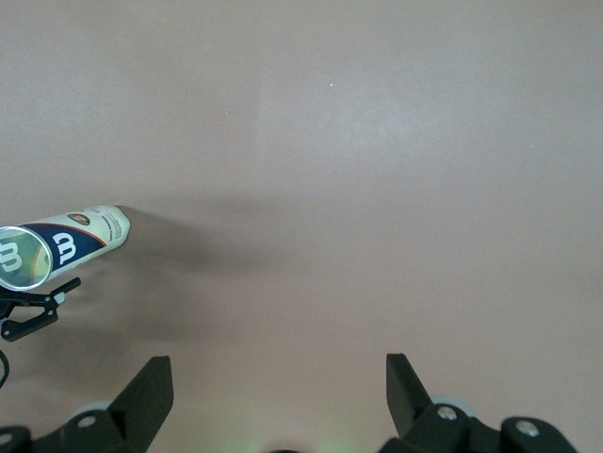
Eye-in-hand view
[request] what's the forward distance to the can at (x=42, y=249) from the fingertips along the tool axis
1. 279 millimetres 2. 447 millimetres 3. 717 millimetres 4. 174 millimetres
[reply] 1
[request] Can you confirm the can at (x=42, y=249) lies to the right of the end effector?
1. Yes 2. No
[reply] 2
